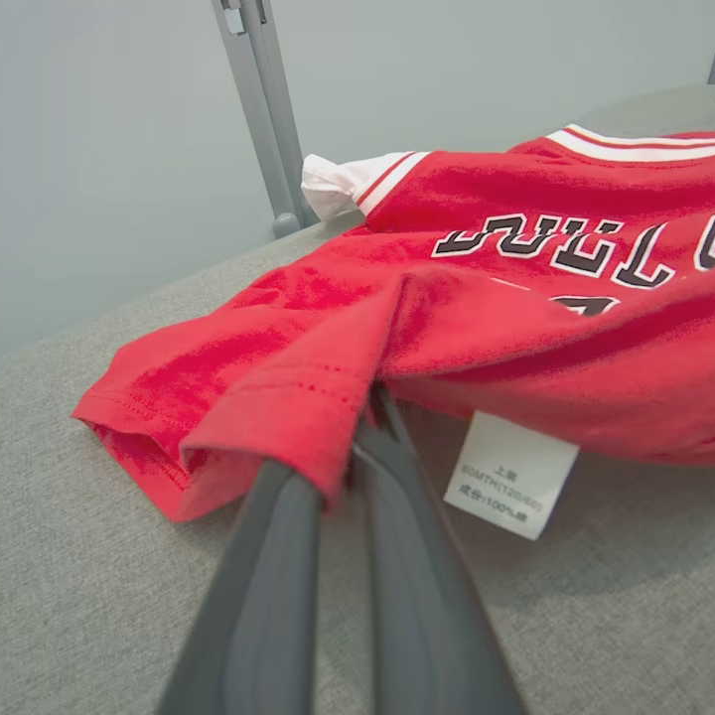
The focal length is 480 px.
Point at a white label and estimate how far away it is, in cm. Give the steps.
Position in the image: (509, 475)
Opposite edges: (493, 524), (527, 429)
Size in pixels = √((527 − 493)² + (524 − 429)²) = 101 px
Physical size ≈ 2.6 cm
Depth = focal length × physical size / size in pixels = 480 × 2.6 / 101 = 12.4 cm
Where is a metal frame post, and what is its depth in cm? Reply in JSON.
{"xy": [262, 110], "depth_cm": 58.6}
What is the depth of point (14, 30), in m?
0.441
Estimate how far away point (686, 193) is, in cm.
25.0
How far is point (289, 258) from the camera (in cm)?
34.6
